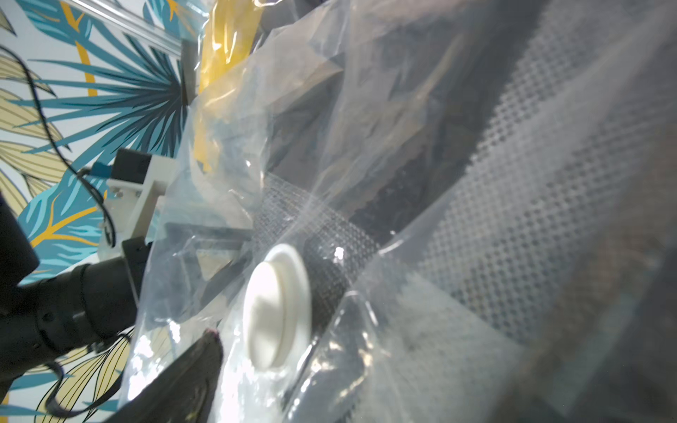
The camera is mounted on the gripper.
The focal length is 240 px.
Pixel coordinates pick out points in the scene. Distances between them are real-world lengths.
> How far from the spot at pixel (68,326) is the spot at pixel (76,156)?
49.2 centimetres
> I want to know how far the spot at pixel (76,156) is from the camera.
49.8 centimetres
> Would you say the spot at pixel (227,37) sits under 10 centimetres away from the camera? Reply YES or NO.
NO
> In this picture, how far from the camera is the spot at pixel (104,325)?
19.5 centimetres
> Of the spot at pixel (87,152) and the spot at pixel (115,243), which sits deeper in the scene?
the spot at pixel (87,152)
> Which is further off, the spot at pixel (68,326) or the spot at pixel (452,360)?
the spot at pixel (68,326)
